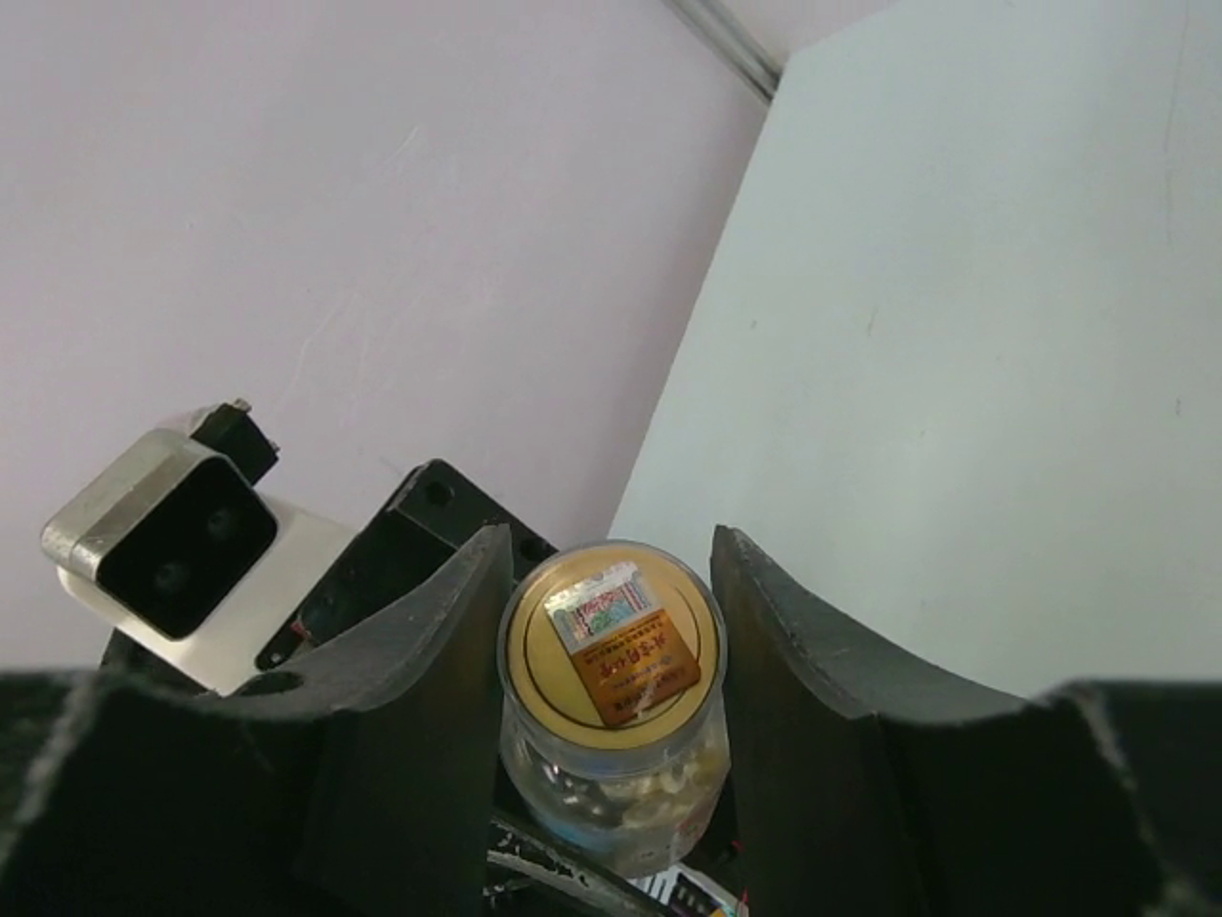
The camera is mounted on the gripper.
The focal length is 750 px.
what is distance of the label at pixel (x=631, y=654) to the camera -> 13.1 centimetres
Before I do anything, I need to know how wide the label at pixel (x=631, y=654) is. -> 1.9 centimetres
